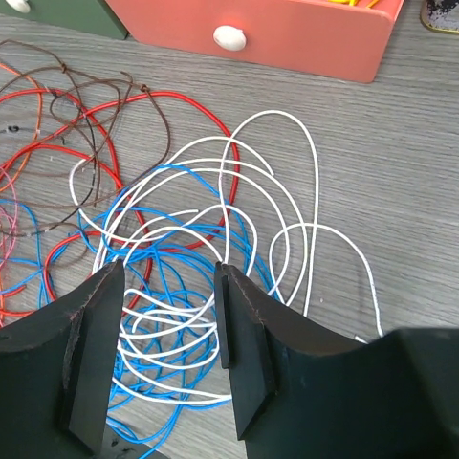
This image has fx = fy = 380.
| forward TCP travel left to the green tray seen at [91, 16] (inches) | 9.1 |
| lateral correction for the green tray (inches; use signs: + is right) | -2.6 |
